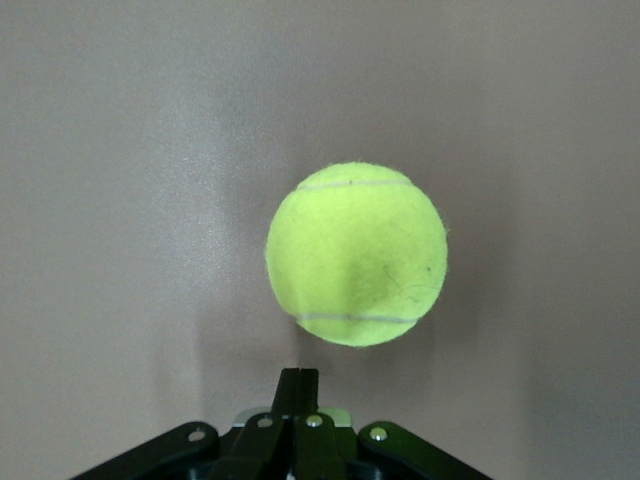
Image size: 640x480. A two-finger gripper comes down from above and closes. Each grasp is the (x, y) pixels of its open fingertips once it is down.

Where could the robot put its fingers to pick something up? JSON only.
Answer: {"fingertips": [[282, 338], [419, 160]]}

